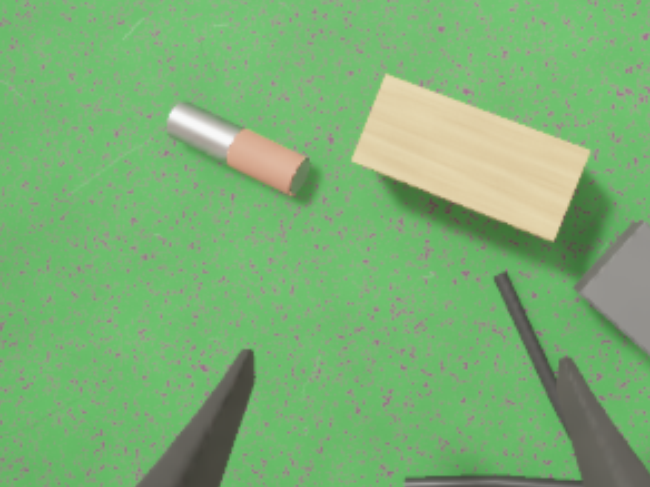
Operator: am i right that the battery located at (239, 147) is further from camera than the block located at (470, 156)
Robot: yes
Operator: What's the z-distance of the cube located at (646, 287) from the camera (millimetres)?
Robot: The depth is 196mm.
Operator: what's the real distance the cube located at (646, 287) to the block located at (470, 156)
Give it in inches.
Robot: ~2.5in
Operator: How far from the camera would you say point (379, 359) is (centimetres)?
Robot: 24.8cm from the camera.
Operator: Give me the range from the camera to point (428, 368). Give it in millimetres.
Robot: Around 243mm.
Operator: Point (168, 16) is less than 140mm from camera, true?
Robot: no
